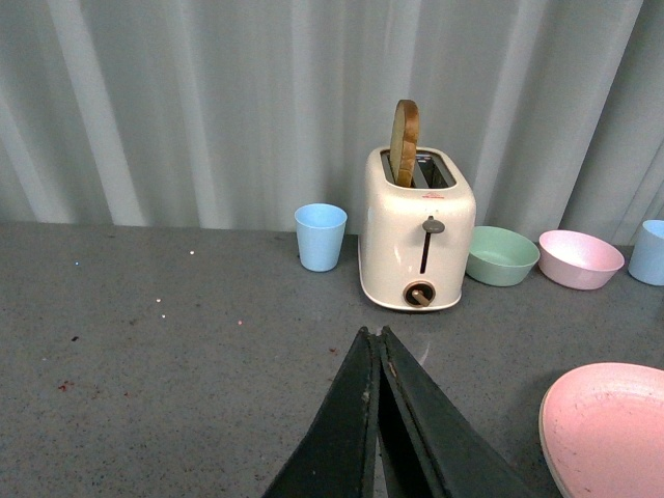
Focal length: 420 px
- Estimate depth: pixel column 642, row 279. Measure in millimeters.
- ~636 millimeters.
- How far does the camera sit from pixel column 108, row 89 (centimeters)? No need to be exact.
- ~61 centimeters.
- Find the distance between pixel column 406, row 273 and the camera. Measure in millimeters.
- ~509 millimeters.
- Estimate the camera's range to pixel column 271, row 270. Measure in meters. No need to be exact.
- ~0.63 meters.
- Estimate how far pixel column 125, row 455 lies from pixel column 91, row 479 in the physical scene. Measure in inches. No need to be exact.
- ~1 inch.
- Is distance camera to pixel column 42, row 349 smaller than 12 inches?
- No.
